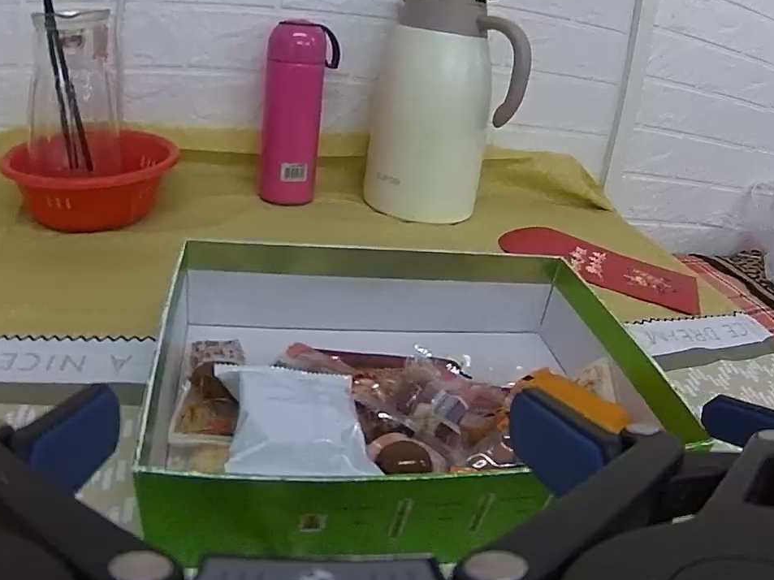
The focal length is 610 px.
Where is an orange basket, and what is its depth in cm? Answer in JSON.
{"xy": [69, 205], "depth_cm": 52.2}
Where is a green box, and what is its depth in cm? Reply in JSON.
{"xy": [516, 314], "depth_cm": 44.7}
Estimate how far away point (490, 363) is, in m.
0.420
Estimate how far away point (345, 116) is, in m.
0.721
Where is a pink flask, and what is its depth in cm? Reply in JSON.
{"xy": [300, 50], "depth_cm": 60.6}
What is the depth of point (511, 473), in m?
0.232
